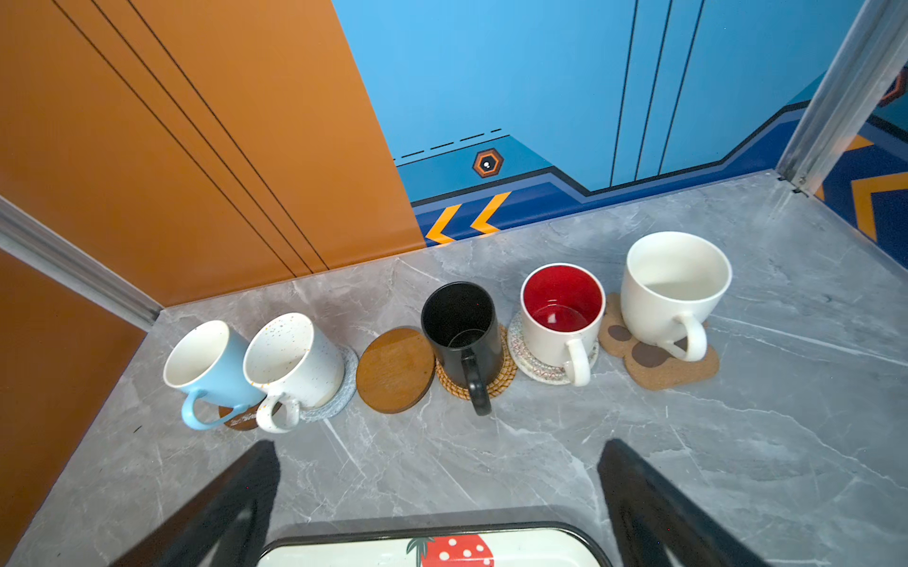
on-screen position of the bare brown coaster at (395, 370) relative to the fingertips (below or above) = above
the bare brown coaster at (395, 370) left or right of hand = left
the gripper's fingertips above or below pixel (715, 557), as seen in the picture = above
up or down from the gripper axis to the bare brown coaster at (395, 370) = down
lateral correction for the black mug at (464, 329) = right
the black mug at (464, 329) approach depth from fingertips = 0.28 m
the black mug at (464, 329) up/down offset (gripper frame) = 0.16 m down
